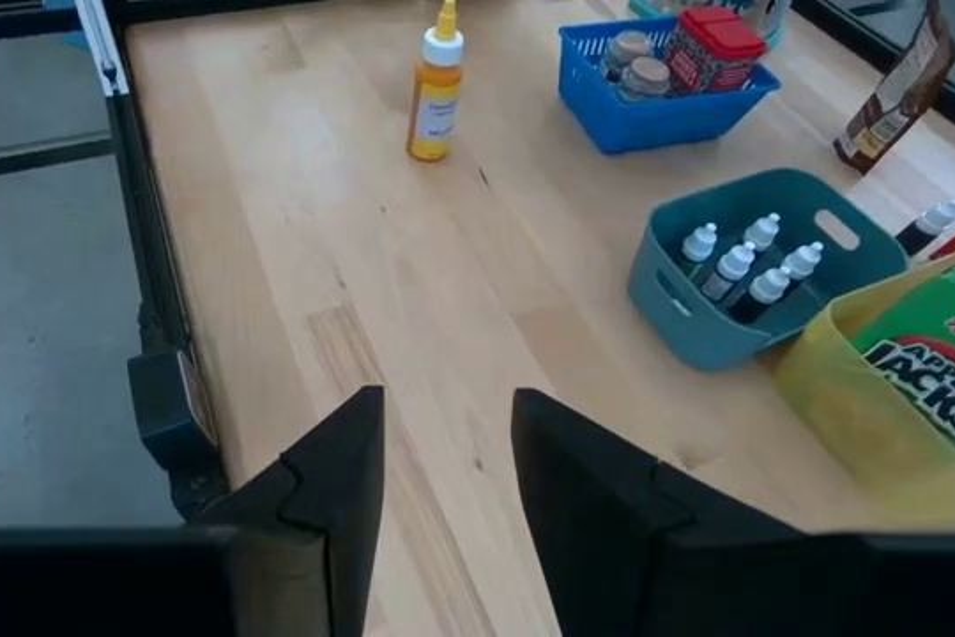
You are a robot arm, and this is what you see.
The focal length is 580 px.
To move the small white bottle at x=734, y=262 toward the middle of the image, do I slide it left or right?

Left.

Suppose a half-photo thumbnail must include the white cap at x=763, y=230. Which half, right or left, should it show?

Right.

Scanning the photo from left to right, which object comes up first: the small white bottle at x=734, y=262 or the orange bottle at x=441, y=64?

The orange bottle.

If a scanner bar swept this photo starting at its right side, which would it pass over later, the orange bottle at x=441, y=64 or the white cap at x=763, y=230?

The orange bottle.

